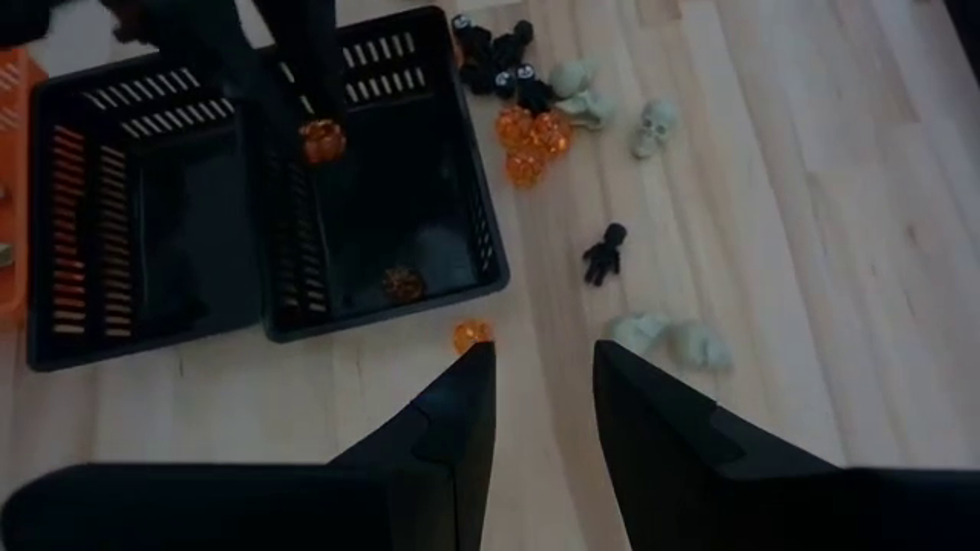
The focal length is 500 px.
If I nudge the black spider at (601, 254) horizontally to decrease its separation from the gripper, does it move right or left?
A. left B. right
A
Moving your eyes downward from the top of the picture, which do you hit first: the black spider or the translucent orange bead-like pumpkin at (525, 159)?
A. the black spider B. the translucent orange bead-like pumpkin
B
